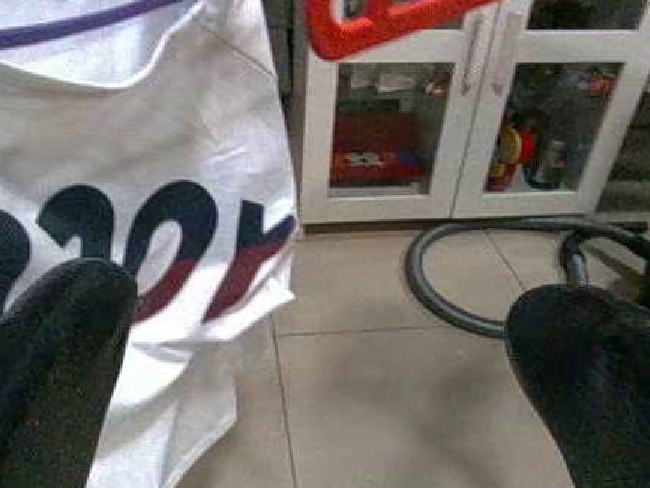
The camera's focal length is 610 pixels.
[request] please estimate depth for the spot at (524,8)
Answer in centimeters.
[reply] 107.5 centimeters
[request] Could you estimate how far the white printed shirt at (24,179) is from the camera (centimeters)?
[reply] 28.4 centimeters
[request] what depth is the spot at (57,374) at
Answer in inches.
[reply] 2.8 inches
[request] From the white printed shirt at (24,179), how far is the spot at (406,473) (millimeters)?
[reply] 738 millimeters
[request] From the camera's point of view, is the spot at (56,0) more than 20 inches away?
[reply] no
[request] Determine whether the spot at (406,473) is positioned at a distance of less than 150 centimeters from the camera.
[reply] yes
